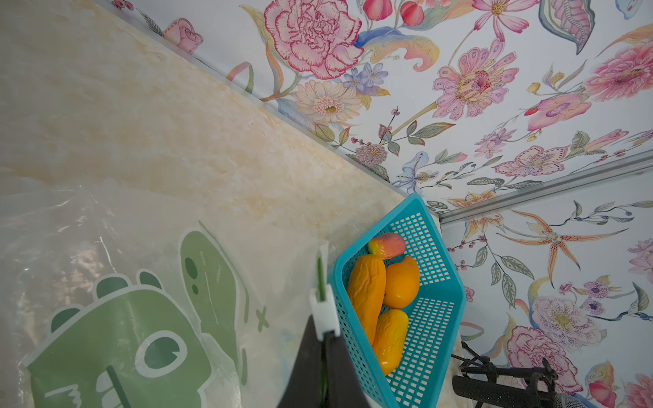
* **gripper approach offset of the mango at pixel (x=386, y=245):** 335 millimetres.
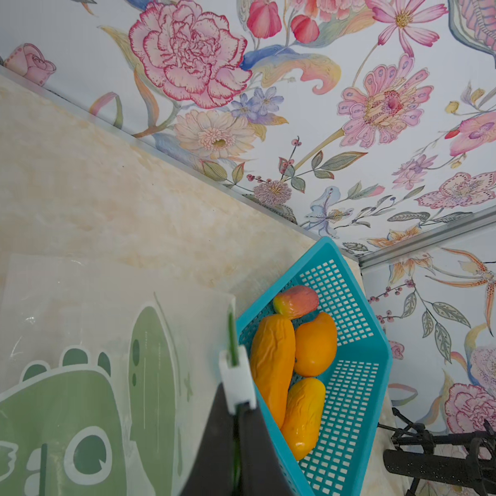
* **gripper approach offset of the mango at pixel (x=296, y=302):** 340 millimetres.
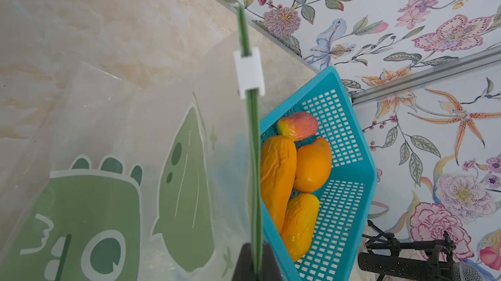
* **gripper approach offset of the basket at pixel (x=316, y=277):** 171 millimetres.
